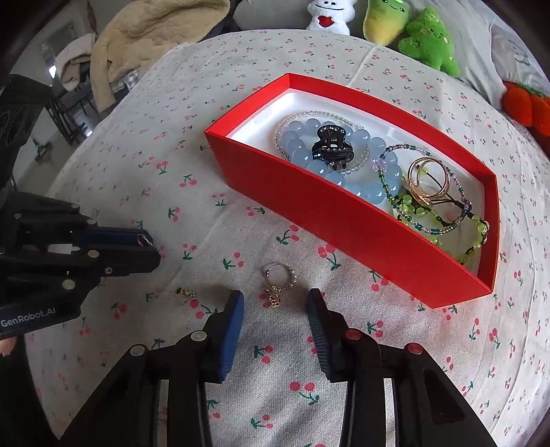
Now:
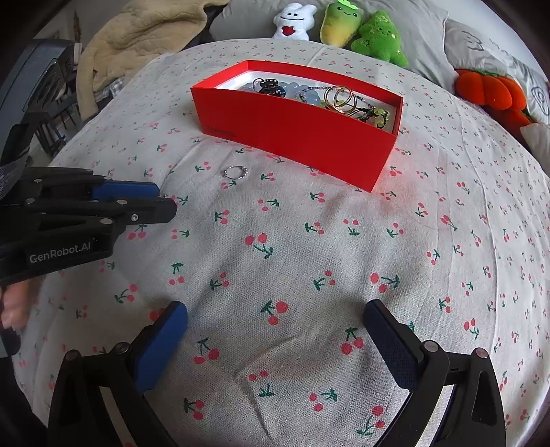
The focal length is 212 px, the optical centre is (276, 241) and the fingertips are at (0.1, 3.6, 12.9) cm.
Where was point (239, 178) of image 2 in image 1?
[285, 290]
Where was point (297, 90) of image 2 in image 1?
[370, 149]
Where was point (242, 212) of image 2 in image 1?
[289, 352]
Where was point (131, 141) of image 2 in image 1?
[135, 189]
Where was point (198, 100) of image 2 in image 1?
[220, 154]
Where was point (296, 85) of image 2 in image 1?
[365, 133]
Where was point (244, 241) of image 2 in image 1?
[289, 386]
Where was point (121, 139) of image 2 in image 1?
[123, 179]
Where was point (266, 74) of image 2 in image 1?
[315, 99]
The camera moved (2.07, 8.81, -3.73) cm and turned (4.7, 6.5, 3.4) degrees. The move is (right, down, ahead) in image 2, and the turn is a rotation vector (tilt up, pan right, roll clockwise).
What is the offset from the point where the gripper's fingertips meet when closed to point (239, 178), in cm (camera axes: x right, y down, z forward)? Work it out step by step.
In image 1: (285, 290)
Lens distortion: small
Without the rotation = (285, 290) rotated by (-4.7, -6.5, -3.4) degrees = (264, 309)
Parallax in y = 309 - 178 = 131 px
Pixels from centre = 309 - 241 = 68 px
Depth = (focal length × move down - pixels from centre × move ahead) / parallax = (212 × 8.81 - 68 × (-3.73)) / 131 = (1867.72 - (-253.64)) / 131 = 2121.36 / 131 = 16.2 cm
Right of the camera ≈ -2.9 cm
Down from the camera ≈ -5.0 cm
From the fingertips = (right, down, depth) - fingertips = (-2.9, -5.0, 16.2) - (0.1, 3.6, 12.9) = (-3.0, -8.6, 3.3) cm
If I closed now, would that point be between the fingertips? no
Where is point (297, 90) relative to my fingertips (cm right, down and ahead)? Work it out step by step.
In image 1: (370, 149)
Lens distortion: too large to triangulate
Estimated depth ≈ 15.6 cm
Right of the camera ≈ 2.0 cm
Down from the camera ≈ -13.7 cm
From the fingertips = (right, down, depth) - fingertips = (2.0, -13.7, 15.6) - (0.1, 3.6, 12.9) = (1.9, -17.3, 2.7) cm
If I closed now, would that point be between the fingertips? no
